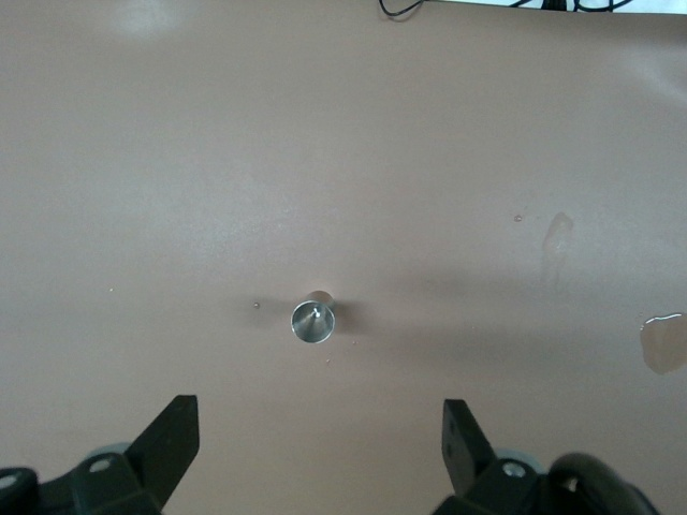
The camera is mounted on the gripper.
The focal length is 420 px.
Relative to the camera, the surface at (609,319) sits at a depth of 57.8 centimeters.
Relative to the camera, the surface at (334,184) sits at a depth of 56.8 centimeters.
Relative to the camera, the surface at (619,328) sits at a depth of 57.9 centimeters.
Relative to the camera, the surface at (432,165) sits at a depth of 56.7 centimeters.
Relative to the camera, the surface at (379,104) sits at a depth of 56.3 centimeters.
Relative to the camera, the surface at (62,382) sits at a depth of 57.9 centimeters.
